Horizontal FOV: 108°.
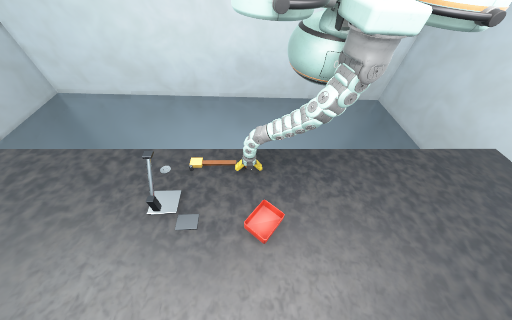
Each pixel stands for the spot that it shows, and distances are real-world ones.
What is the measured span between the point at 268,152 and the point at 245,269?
25.44 inches

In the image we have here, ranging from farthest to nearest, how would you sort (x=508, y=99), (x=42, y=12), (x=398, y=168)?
(x=42, y=12)
(x=508, y=99)
(x=398, y=168)

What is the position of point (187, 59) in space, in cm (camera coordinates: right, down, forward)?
(-99.2, -145.5, 269.5)

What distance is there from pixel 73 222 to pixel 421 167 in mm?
1859

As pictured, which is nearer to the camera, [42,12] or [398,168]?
[398,168]

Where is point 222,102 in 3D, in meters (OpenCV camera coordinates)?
(-0.550, -0.945, 3.058)

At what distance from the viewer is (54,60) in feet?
8.547

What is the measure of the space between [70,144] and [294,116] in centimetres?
288.1

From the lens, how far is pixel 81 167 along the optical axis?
99.8 centimetres

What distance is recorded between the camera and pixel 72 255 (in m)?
0.729

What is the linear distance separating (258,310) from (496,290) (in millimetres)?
949

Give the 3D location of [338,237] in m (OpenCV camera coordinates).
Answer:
(0.371, 0.348, 0.837)

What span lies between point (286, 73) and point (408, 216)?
2.612 metres

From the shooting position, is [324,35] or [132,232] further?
[132,232]

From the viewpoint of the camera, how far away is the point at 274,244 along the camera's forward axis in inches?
31.53

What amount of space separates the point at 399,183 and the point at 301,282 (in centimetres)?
79.9

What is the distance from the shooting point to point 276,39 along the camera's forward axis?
2.566 meters

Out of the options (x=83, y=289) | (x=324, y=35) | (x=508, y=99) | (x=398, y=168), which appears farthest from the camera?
(x=508, y=99)

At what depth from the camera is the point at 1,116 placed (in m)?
2.260

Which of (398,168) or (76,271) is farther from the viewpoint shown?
(398,168)

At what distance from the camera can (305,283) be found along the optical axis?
715 mm

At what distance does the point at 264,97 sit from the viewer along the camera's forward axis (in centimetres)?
323.2

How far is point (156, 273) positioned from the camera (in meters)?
0.707
